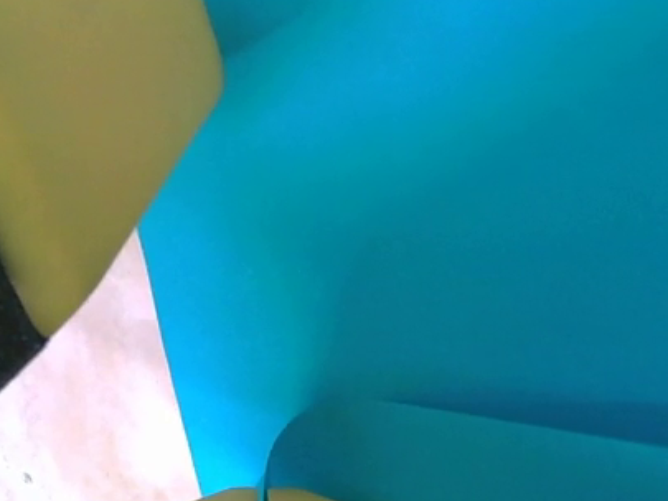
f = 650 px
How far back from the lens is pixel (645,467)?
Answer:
I'd estimate 0.067 metres.
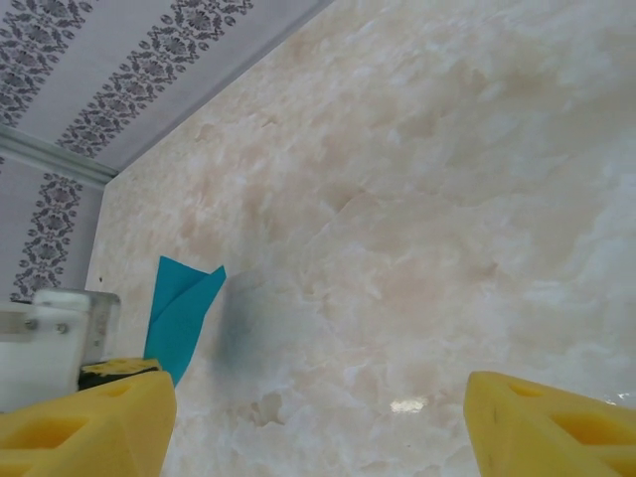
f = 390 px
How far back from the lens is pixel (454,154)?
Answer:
I'd estimate 0.289 metres.
